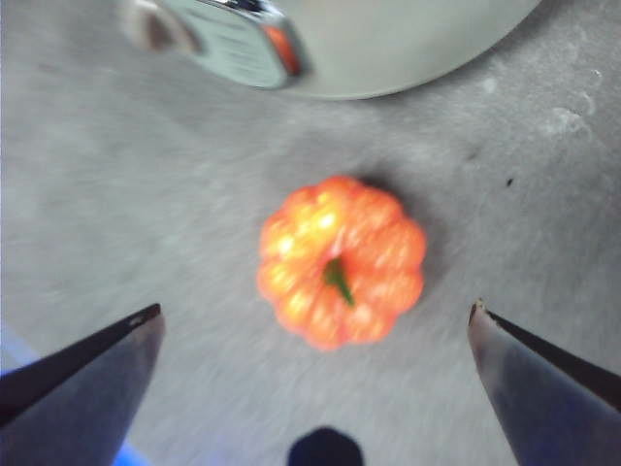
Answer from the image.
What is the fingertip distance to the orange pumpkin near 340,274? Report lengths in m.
0.068
